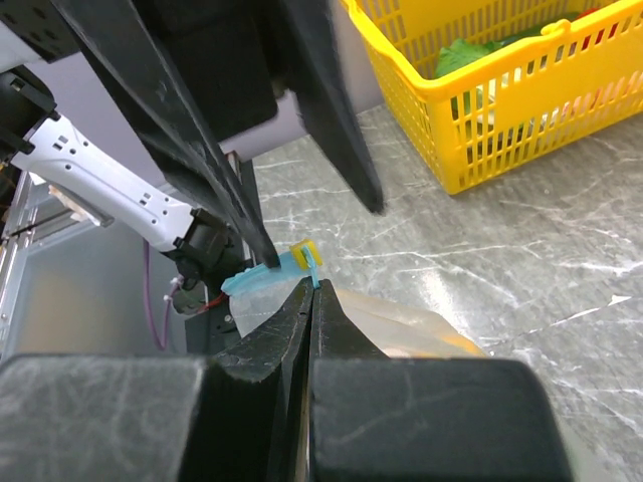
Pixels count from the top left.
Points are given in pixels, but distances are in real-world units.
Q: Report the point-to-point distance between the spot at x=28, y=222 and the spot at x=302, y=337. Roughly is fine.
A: ~1092 millimetres.
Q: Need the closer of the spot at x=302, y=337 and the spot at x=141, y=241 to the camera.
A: The spot at x=302, y=337.
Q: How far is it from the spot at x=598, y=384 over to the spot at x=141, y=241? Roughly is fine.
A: ~760 millimetres.
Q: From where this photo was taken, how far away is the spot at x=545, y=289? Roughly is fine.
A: ~500 millimetres.
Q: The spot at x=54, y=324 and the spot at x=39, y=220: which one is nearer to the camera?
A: The spot at x=54, y=324.
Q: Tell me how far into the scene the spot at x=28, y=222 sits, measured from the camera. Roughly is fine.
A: ~924 millimetres.
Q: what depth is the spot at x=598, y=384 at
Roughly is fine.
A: ~429 millimetres.
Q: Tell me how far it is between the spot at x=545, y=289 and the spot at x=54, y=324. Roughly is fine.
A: ~815 millimetres.
